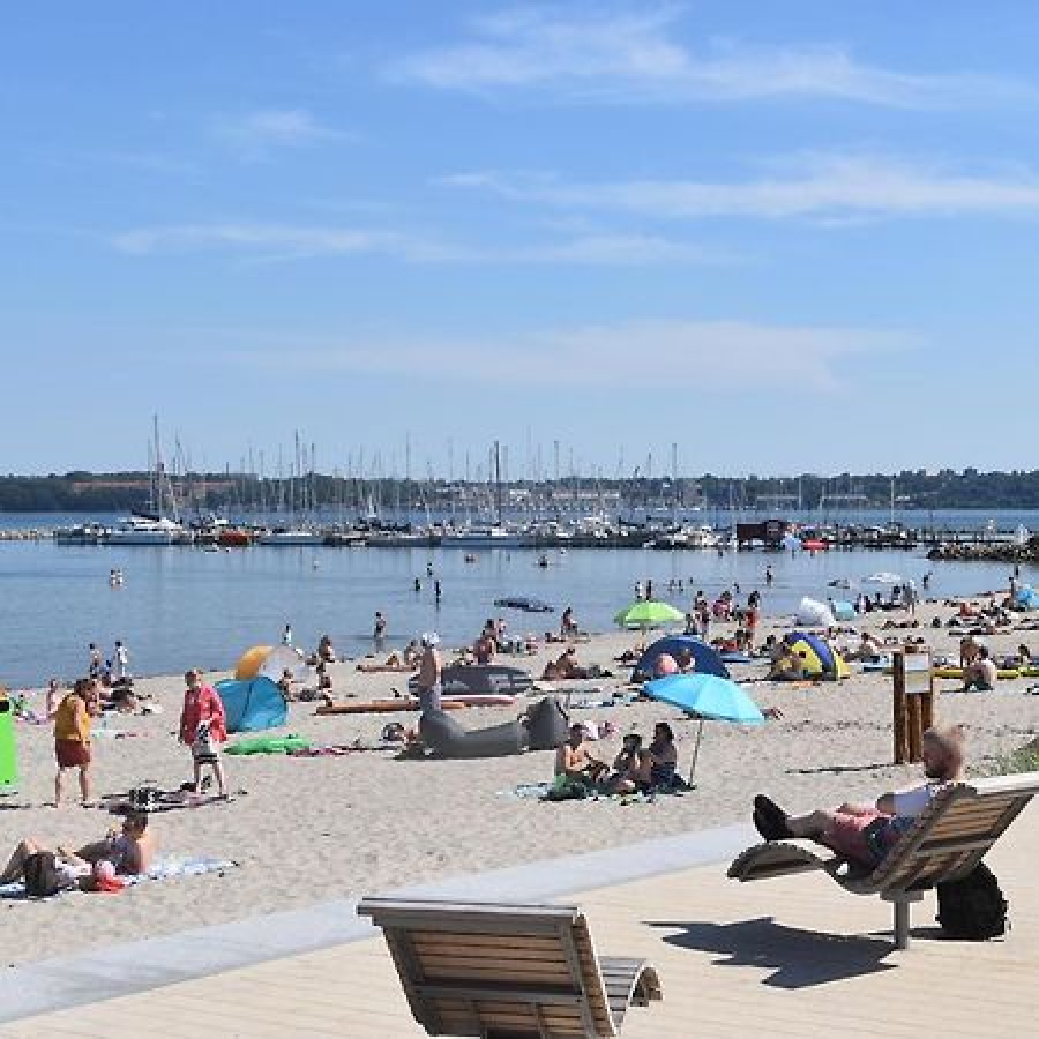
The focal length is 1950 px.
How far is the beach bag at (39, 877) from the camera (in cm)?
1283.6
